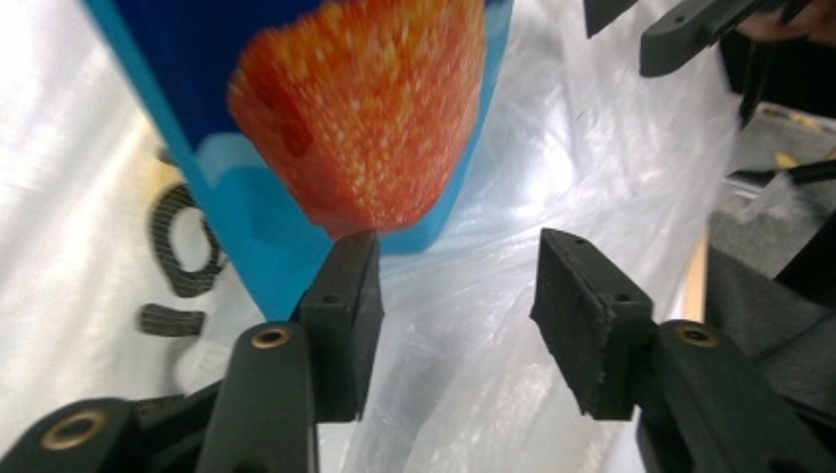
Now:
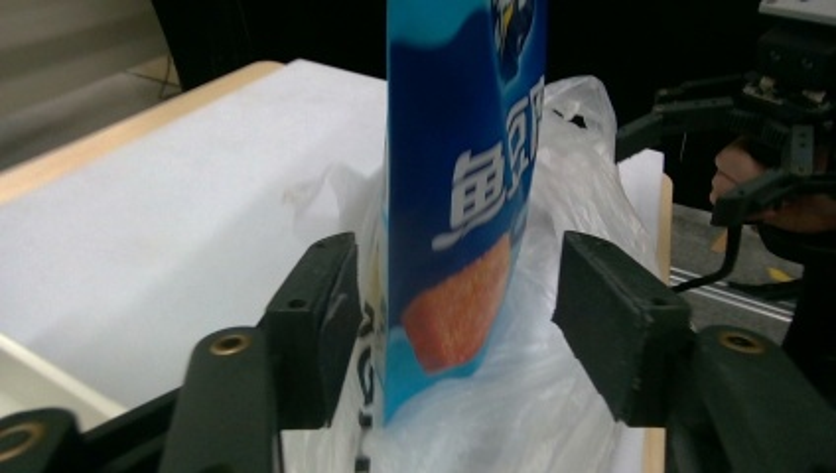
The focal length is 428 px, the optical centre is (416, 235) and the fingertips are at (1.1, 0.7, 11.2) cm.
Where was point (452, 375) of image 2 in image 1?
[391, 250]
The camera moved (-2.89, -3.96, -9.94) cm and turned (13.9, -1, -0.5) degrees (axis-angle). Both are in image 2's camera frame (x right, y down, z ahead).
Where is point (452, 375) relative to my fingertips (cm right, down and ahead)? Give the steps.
Match in image 1: (391, 250)
Lens distortion: small
With the camera's turn undone = (391, 250) rotated by (-13.9, 1, 0.5) degrees = (397, 357)
Parallax in x = 397 - 452 = -55 px
Pixels from centre = 397 - 416 = -19 px
Depth = (focal length · move right - pixels from centre · move ahead) / parallax = (428 · (-2.89) - (-19) · (-9.94)) / (-55) = (-1236.92 - 188.86) / (-55) = -1425.78 / (-55) = 25.9 cm
Right of the camera = (x - centre x) · depth / focal length = (452 - 416) · 25.9 / 428 = 2.2 cm
Down from the camera = (y - centre y) · depth / focal length = (375 - 235) · 25.9 / 428 = 8.5 cm
From the fingertips = (right, down, depth) - fingertips = (2.2, 8.5, 25.9) - (1.1, 0.7, 11.2) = (1.1, 7.8, 14.7) cm
Between the fingers? no
